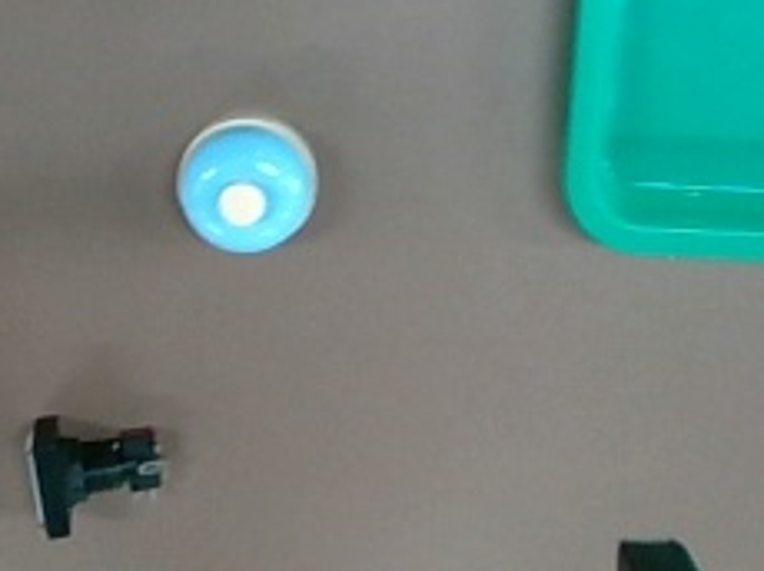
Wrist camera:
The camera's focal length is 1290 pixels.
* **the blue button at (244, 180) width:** 6.3 centimetres
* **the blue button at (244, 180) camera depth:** 57.2 centimetres
